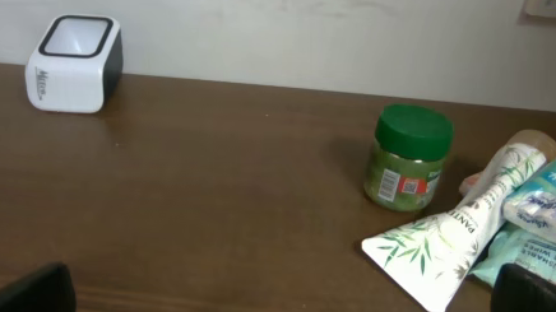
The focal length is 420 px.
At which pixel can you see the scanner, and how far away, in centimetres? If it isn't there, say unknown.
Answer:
x=73, y=64, 47.4 centimetres
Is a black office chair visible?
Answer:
No
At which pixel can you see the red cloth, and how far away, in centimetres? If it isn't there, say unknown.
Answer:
unknown
